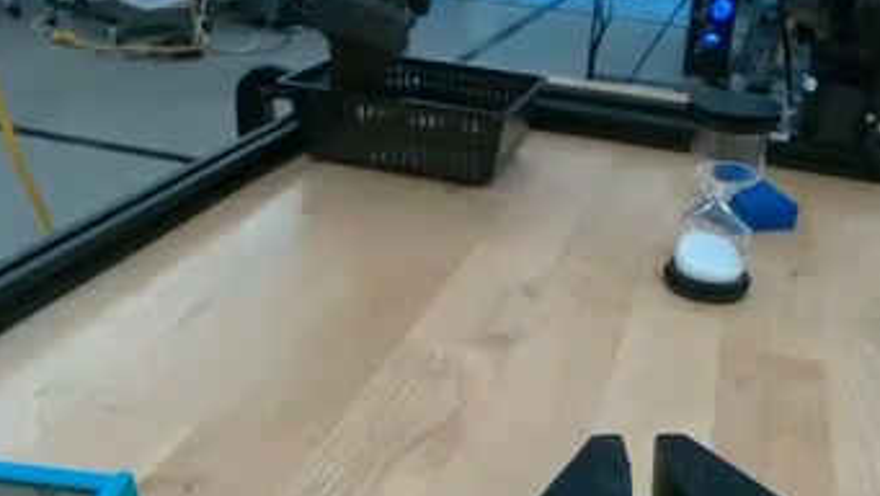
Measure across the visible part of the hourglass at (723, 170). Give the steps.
Actual size ≈ 10.4 cm
Edges: (699, 301), (737, 95)
Size in pixels = √((737 - 699)² + (301 - 95)²) = 209 px
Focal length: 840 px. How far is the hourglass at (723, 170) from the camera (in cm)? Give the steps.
Depth = focal length · actual size / size in pixels = 840 · 10.4 / 209 = 41.8 cm
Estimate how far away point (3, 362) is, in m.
0.335
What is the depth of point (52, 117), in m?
2.867
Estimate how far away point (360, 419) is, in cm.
32.3
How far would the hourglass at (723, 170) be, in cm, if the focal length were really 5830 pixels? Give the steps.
Depth = focal length · actual size / size in pixels = 5830 · 10.4 / 209 = 290.1 cm
